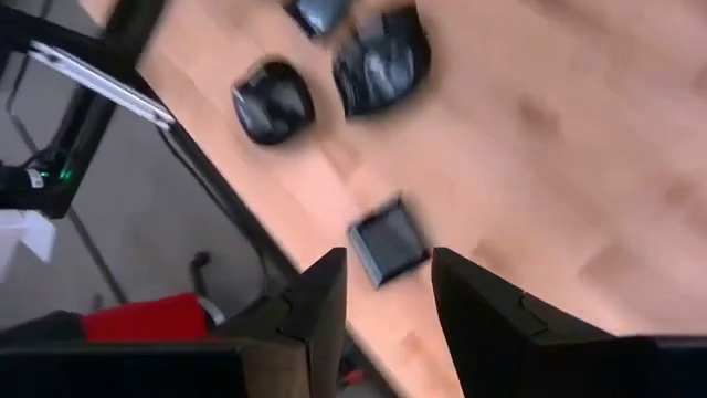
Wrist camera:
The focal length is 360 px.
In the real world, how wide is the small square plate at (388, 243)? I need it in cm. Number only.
6.1
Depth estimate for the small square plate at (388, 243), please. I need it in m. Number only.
0.322
